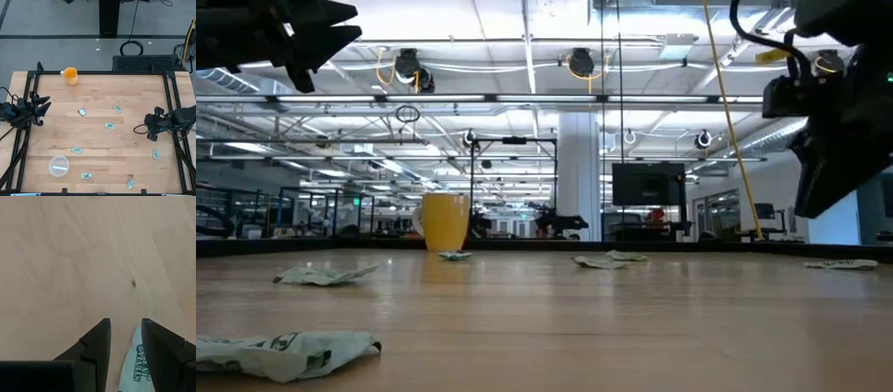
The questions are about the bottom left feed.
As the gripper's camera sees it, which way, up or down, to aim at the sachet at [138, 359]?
down
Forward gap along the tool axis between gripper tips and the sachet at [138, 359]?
approx. 3.1 centimeters
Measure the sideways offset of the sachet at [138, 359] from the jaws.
right 1.6 centimeters
